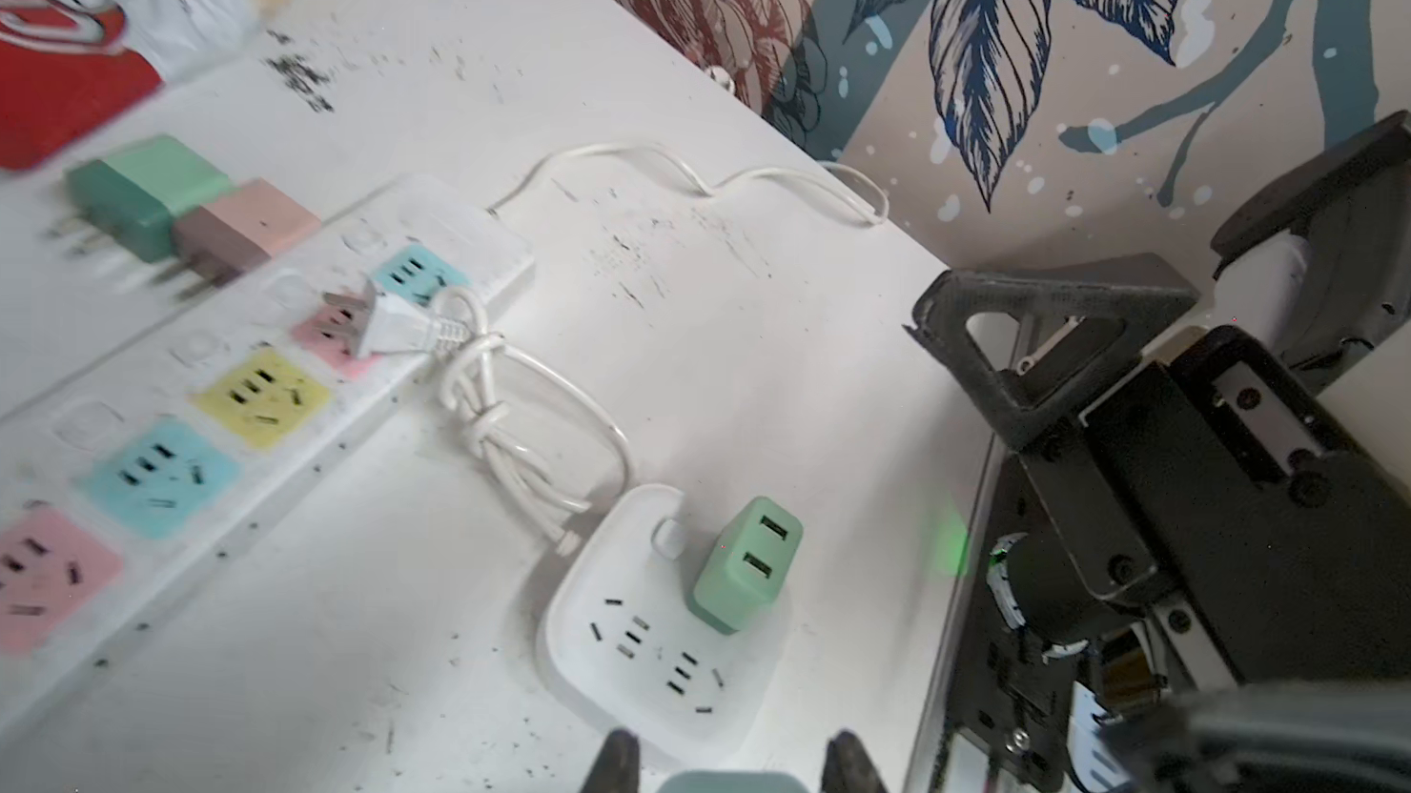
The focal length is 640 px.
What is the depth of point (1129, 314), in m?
0.171
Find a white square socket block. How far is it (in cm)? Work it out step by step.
Location: (641, 668)
Opposite edges: (571, 568), (766, 686)
Apparent span = √((766 − 571)² + (686 − 568)²) = 228 px
Real span ≈ 9.7 cm
Distance from the camera = focal length × real span / apparent span = 640 × 9.7 / 228 = 27.2 cm
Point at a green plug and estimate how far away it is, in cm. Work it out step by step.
Location: (755, 549)
Opposite edges: (715, 627), (780, 506)
Apparent span = √((780 − 715)² + (627 − 506)²) = 137 px
Real span ≈ 5.5 cm
Distance from the camera = focal length × real span / apparent span = 640 × 5.5 / 137 = 25.7 cm
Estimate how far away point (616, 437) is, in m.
0.345
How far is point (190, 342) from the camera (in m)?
0.253
